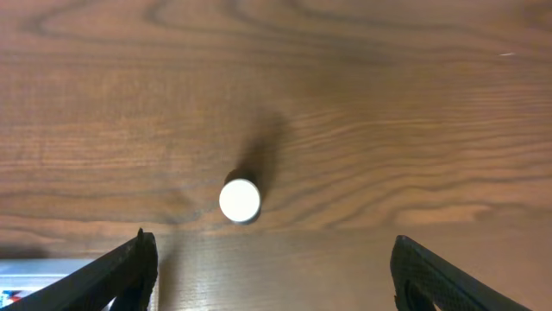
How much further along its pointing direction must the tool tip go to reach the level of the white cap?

106 millimetres

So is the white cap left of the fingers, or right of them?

left

